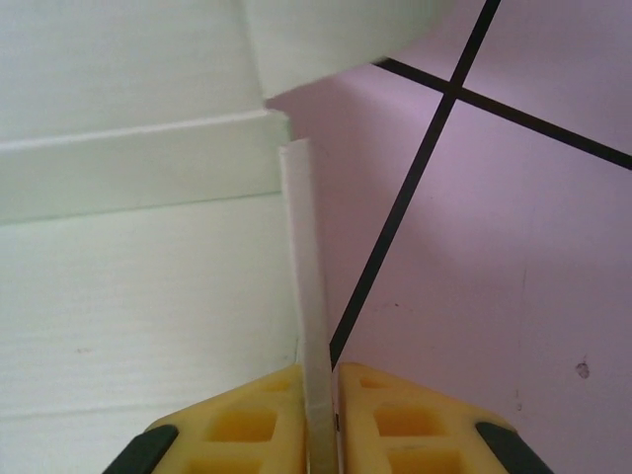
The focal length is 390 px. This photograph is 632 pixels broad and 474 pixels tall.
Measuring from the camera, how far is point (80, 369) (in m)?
0.111

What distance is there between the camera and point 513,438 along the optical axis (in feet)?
0.191

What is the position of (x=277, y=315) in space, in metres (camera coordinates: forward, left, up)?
(0.110, 0.011, -0.021)

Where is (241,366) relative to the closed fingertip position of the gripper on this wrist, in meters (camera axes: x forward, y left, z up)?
(0.016, 0.023, -0.001)

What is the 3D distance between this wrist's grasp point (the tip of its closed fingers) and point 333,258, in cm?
3.5

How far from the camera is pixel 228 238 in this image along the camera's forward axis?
113mm

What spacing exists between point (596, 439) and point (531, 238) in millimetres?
56

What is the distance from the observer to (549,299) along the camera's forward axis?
107mm

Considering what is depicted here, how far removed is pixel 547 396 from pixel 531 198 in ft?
0.178

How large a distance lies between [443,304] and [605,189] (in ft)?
0.184

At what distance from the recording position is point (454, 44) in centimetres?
11.6

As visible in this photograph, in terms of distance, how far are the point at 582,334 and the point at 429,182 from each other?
0.059 m

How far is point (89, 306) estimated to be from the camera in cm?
11.3

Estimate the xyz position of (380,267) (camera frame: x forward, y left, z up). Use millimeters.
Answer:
(111, -18, -7)

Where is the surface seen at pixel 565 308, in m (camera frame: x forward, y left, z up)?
(0.106, -0.069, -0.019)

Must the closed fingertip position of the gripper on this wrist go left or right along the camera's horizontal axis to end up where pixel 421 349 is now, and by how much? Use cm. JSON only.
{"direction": "right", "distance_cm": 2.7}

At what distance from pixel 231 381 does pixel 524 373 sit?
3.17 inches

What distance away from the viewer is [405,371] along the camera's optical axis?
107 mm

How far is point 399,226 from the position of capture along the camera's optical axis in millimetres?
111

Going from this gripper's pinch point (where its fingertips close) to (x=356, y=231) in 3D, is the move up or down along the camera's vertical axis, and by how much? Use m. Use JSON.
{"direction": "up", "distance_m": 0.037}

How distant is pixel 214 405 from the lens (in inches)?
2.80

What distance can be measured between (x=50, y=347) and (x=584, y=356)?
0.149m
